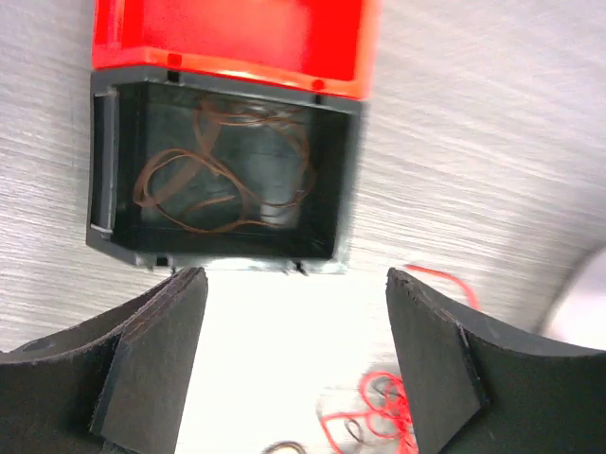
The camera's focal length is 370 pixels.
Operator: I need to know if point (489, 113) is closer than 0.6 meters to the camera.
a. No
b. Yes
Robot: b.
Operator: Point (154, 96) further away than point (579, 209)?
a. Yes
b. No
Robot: b.
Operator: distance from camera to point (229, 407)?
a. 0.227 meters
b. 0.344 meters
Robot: b.
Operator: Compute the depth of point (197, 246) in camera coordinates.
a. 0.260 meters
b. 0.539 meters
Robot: a.
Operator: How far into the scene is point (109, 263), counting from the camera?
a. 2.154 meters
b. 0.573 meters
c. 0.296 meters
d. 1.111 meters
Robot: c.
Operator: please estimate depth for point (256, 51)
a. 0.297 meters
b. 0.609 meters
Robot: a.
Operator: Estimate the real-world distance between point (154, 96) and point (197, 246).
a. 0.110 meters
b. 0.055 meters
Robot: a.
